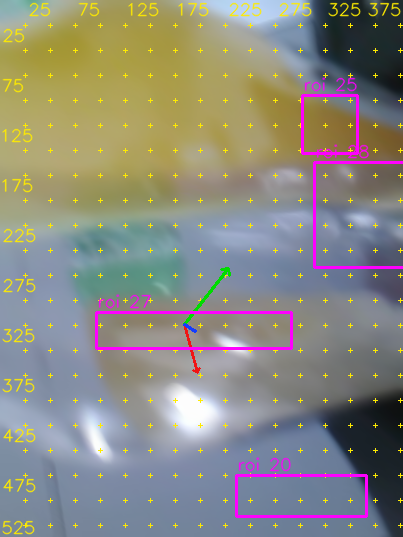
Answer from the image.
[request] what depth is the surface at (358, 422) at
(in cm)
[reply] Close to 7.4 centimeters.
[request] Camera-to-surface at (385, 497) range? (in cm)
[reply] I'd estimate 6.4 centimeters.
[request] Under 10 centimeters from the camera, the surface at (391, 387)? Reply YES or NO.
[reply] YES
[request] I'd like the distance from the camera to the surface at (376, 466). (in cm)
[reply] About 6.7 centimeters from the camera.
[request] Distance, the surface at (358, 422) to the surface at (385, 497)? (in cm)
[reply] Close to 1.2 centimeters.
